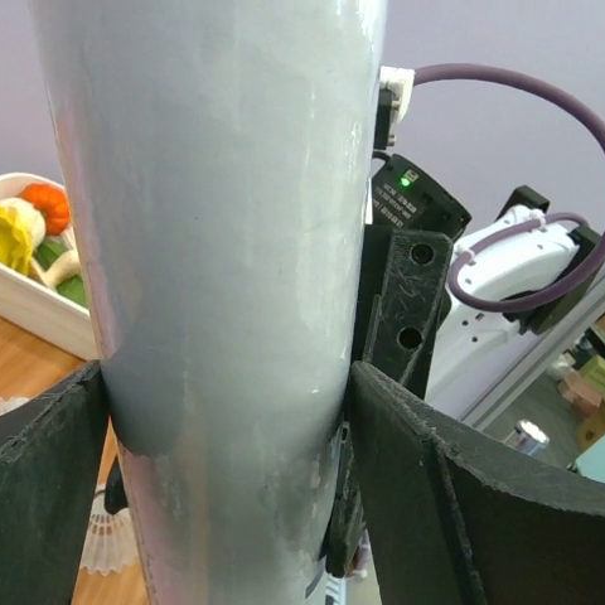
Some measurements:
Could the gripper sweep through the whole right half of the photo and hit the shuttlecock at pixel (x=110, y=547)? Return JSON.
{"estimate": "no"}

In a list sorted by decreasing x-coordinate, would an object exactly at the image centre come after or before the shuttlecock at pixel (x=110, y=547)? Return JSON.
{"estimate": "before"}

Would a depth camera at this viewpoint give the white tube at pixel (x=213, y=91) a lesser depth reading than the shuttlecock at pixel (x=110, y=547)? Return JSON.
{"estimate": "yes"}

